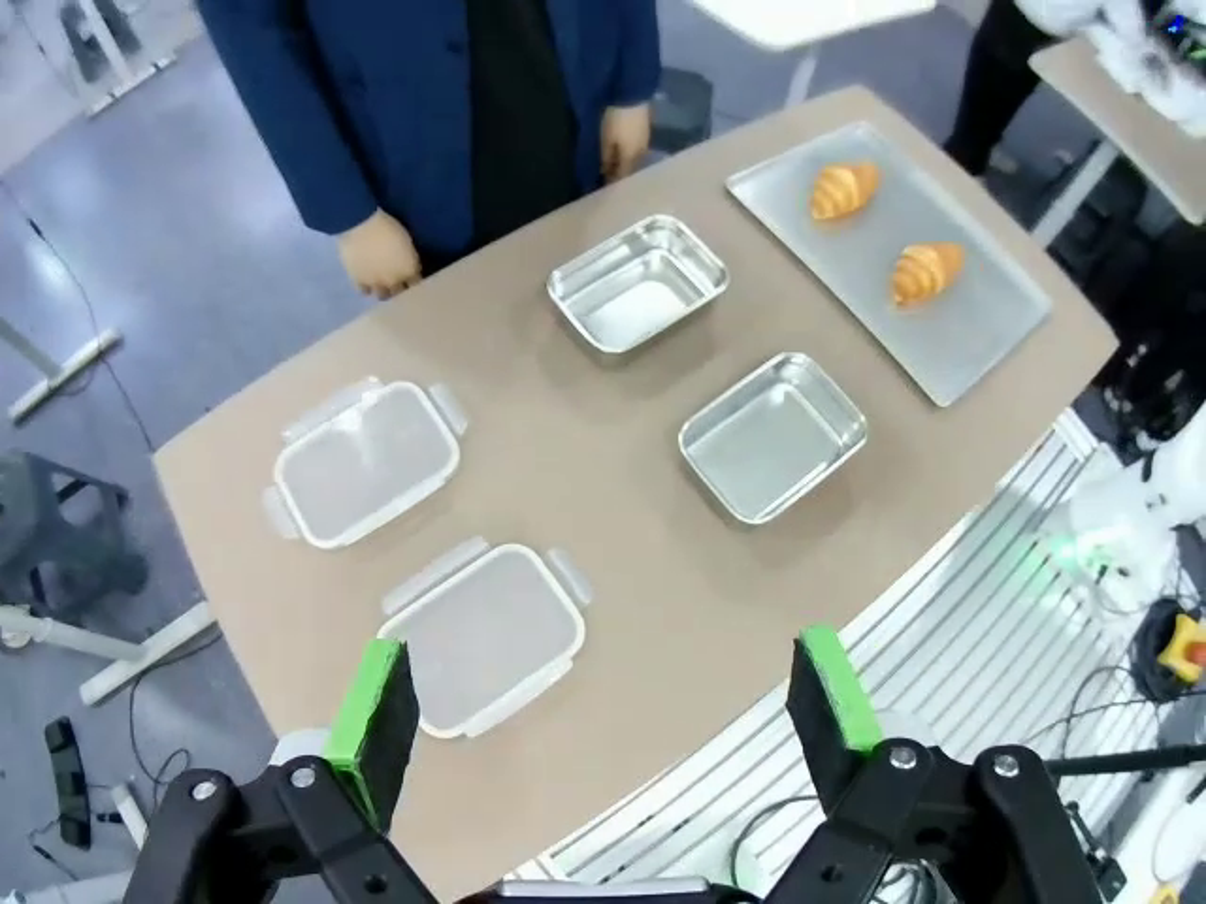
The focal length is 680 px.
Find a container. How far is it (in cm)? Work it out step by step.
Pixel: (637, 283)
Edge pixels: (572, 324), (704, 244)
Apparent size = sqrt((704 - 572)^2 + (324 - 244)^2) = 154 px
Actual size ≈ 18.0 cm
Depth = focal length * actual size / apparent size = 680 * 18.0 / 154 = 79.5 cm
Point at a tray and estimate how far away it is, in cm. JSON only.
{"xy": [952, 339], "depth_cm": 79.0}
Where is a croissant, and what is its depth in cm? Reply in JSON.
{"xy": [843, 187], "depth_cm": 81.8}
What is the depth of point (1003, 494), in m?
0.864
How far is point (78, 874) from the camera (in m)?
1.197
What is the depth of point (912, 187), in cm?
88.8
